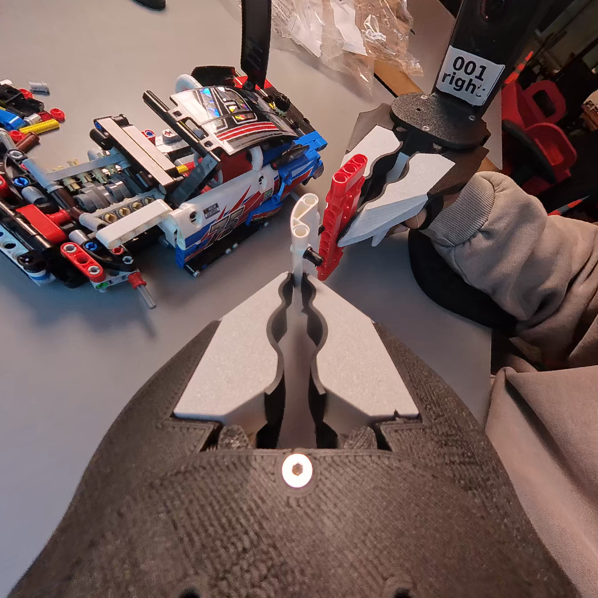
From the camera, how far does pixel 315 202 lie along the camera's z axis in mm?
114

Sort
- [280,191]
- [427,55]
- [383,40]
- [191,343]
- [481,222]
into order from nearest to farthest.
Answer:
[191,343] → [280,191] → [481,222] → [383,40] → [427,55]

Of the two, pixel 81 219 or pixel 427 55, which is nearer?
pixel 81 219

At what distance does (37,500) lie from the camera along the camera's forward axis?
111mm

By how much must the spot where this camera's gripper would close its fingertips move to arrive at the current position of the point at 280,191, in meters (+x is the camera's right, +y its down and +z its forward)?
(-0.015, -0.072, 0.050)

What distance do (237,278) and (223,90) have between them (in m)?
0.125

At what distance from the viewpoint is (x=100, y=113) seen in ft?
0.651

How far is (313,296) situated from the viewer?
0.111 m

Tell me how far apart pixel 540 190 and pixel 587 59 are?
5.119 meters

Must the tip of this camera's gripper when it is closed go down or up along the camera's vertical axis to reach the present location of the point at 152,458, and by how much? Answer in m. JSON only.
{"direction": "down", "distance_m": 0.050}

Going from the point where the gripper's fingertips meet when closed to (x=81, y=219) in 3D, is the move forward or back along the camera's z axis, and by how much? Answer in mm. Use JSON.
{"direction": "back", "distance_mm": 20}

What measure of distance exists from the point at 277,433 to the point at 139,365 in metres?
0.096

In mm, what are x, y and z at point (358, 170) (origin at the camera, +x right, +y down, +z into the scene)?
(27, -59, 115)

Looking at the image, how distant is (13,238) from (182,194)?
0.085 m

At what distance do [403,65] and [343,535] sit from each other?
0.583 metres

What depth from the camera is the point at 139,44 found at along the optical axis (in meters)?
0.246

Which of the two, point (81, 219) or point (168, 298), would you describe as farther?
point (168, 298)

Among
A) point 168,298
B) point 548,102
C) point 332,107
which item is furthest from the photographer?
point 548,102

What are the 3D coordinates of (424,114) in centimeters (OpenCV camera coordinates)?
(9.4, -13.9, 18.8)

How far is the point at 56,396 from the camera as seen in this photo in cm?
12.7

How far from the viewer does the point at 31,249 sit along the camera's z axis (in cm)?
12.7

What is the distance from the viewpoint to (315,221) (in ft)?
0.403

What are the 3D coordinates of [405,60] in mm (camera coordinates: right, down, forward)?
(176, -396, 416)

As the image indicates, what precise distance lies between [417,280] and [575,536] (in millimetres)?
228

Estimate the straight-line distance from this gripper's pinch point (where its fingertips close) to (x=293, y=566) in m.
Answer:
0.127

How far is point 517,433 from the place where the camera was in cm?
22.9

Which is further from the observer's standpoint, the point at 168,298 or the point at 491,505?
the point at 168,298
